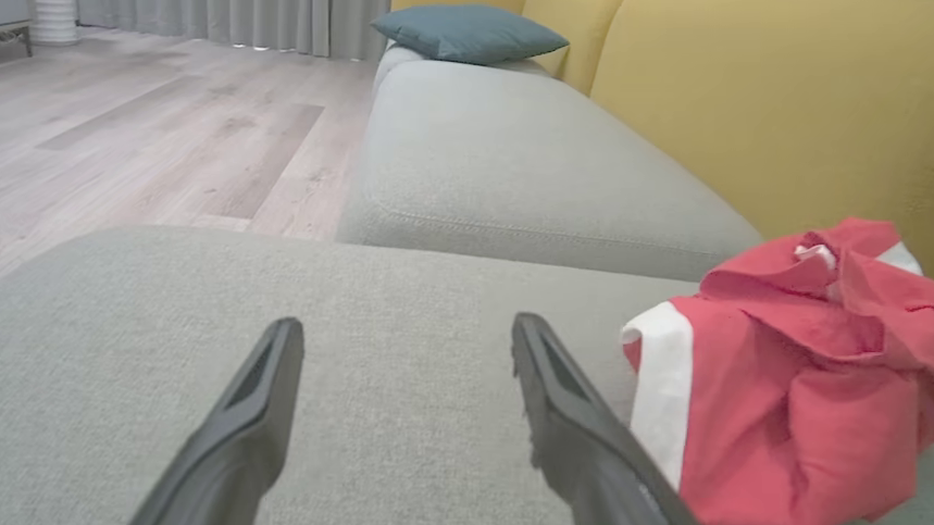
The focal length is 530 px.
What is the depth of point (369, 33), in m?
3.48
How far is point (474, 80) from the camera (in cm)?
125.8
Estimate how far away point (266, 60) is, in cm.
314.0
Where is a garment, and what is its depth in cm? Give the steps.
Pixel: (806, 395)
Edge pixels: (736, 256), (892, 509)
Size in the image = √((892 − 736)² + (509 − 256)²) = 297 px
Actual size ≈ 12.7 cm
Depth = focal length × actual size ÷ size in the image = 530 × 12.7 ÷ 297 = 22.7 cm
